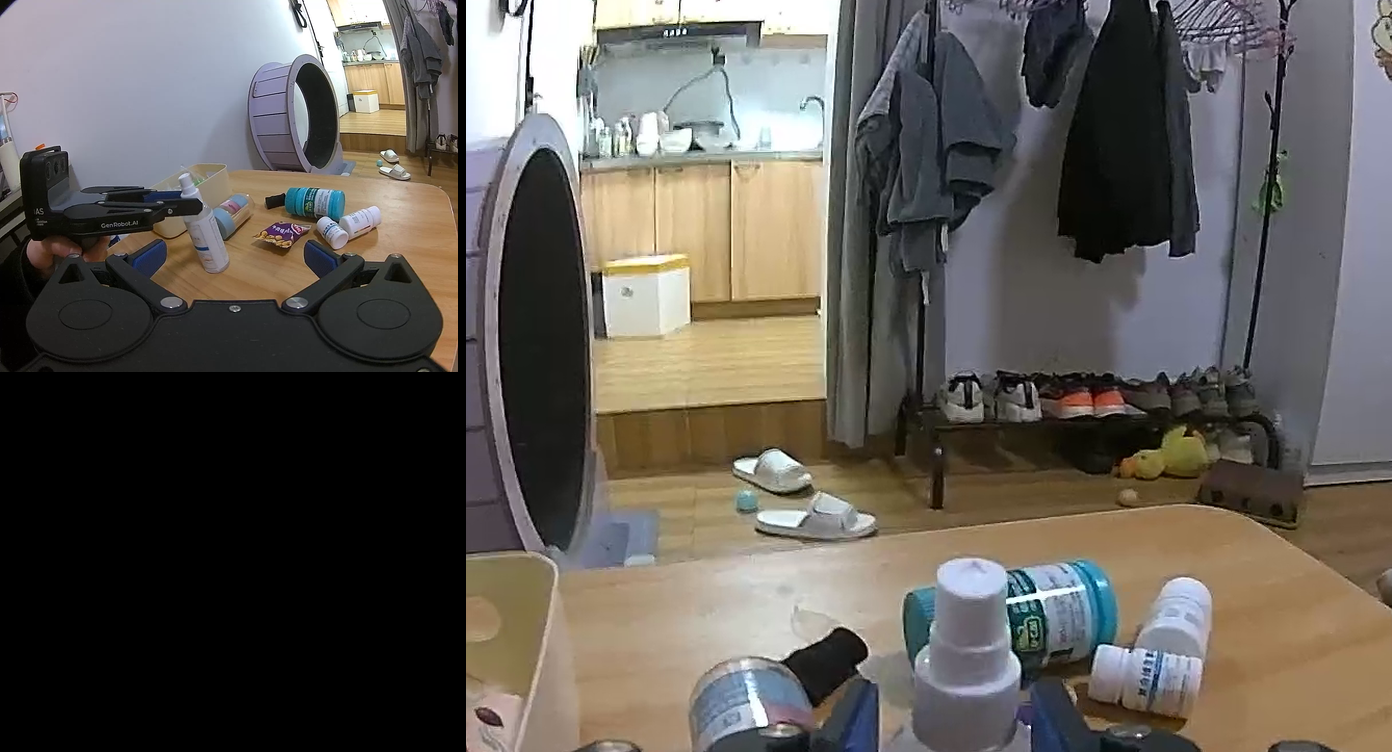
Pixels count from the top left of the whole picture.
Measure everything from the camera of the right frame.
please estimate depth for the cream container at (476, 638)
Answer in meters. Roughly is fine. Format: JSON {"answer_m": 0.3}
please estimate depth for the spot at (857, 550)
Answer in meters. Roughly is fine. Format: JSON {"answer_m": 0.5}
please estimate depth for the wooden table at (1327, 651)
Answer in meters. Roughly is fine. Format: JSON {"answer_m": 0.3}
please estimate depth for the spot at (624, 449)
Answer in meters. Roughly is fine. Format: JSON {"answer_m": 2.0}
